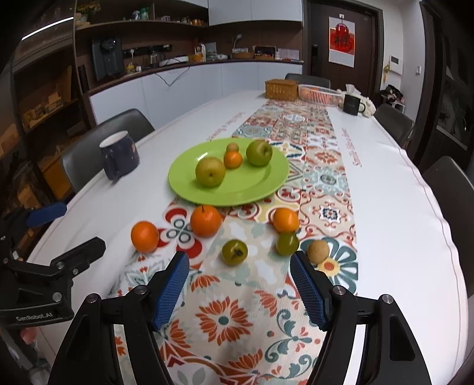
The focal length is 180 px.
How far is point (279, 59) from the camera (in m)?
1.577
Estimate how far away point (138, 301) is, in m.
0.066
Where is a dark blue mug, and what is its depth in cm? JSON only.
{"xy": [121, 158], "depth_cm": 33.8}
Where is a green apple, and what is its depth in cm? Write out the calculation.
Position in the image: (259, 152)
Opposite edges: (259, 139), (259, 166)
Size in the image = 166 - 139 = 27 px
Real size: about 5.1 cm
Depth = focal length * real size / size in the image = 180 * 5.1 / 27 = 34.0 cm
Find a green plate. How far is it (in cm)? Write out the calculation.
Position in the image: (247, 183)
Opposite edges: (168, 180), (288, 164)
Size in the image = sqrt((288 - 168)^2 + (180 - 164)^2) = 121 px
Real size: about 21.8 cm
Depth = focal length * real size / size in the image = 180 * 21.8 / 121 = 32.4 cm
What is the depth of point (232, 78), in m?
1.744
